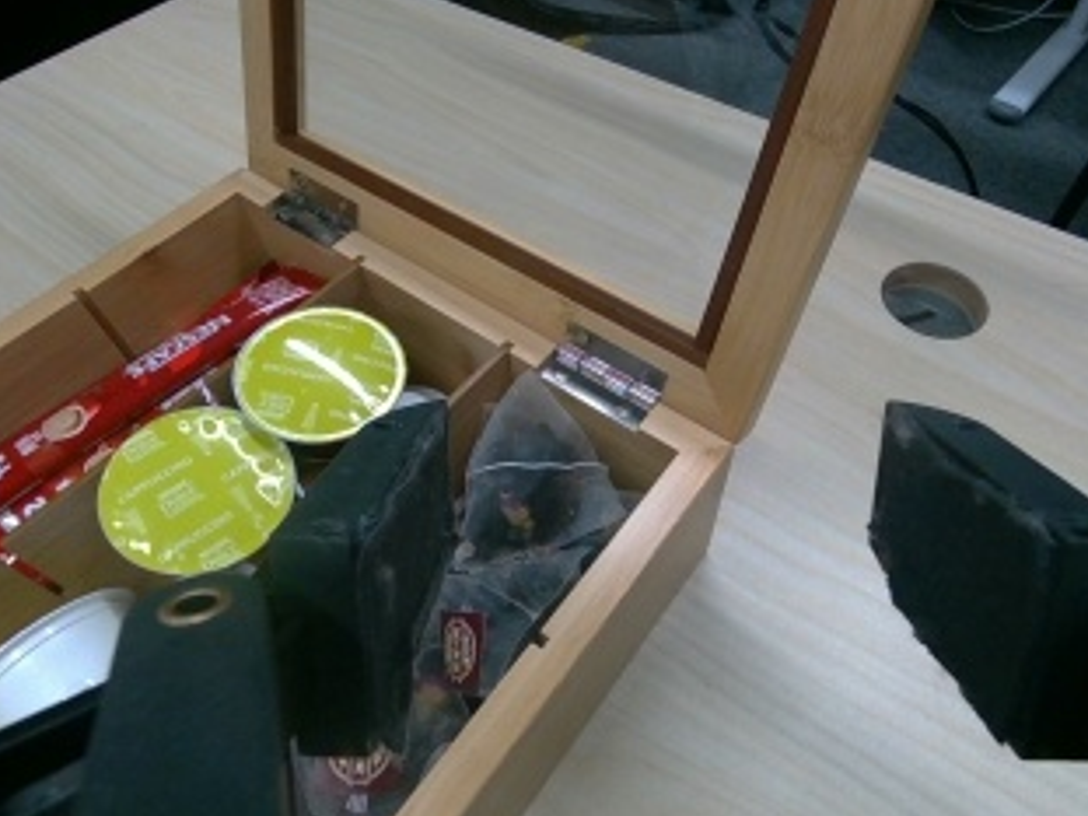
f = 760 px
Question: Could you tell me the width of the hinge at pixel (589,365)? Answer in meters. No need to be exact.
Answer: Roughly 0.02 m

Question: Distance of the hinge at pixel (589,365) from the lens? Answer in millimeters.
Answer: Roughly 245 mm

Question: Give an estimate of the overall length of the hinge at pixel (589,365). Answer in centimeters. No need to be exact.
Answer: Roughly 4 cm

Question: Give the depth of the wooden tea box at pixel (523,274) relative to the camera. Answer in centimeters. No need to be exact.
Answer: Roughly 25 cm

